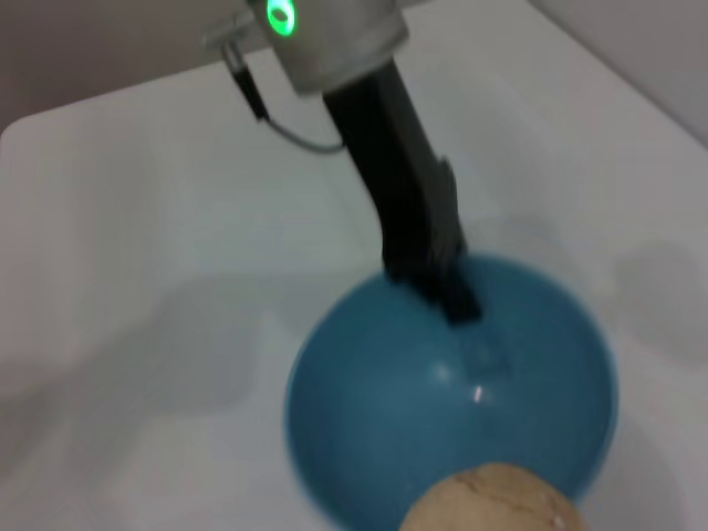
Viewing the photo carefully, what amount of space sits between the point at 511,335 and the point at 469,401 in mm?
46

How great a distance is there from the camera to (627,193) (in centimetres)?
52.8

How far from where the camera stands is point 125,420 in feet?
1.431

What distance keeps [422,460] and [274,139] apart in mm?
365

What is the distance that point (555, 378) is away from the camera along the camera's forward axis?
366 mm

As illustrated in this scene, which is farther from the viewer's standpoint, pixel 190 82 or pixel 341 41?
pixel 190 82

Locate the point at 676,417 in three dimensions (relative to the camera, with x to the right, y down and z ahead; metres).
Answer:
(0.183, 0.088, 0.394)

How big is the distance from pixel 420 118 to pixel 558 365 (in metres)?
0.329

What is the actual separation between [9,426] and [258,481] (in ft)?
0.584

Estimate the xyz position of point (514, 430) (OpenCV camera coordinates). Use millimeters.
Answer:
(85, 91, 372)

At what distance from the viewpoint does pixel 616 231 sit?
0.501m

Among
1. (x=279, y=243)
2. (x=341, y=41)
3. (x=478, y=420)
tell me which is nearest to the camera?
(x=341, y=41)

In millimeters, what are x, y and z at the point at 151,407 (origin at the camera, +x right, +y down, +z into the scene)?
(-138, 92, 441)

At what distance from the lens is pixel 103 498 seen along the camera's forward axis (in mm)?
400

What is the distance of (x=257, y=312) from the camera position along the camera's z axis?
488 millimetres

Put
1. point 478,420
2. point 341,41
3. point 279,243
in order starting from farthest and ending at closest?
1. point 279,243
2. point 478,420
3. point 341,41

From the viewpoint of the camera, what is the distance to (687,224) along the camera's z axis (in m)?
0.499

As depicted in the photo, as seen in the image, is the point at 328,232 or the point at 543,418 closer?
the point at 543,418

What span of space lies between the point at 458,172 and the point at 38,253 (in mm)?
357

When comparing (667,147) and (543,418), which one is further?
(667,147)

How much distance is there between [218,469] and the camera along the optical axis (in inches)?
15.94

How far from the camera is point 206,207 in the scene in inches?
22.73

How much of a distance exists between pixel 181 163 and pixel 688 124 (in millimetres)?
447
